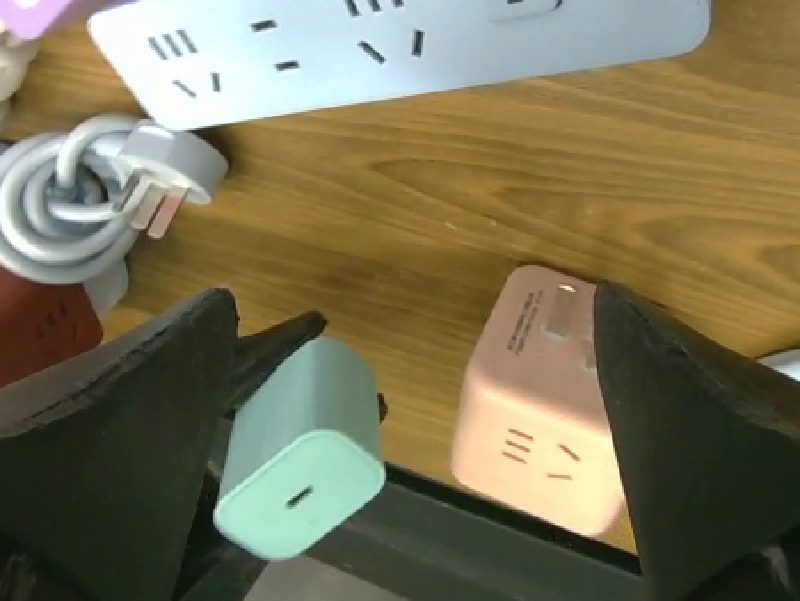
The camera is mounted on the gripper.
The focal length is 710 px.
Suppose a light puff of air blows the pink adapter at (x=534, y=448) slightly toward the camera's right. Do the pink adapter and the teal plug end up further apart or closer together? further apart
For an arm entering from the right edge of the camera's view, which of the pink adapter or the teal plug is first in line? the pink adapter
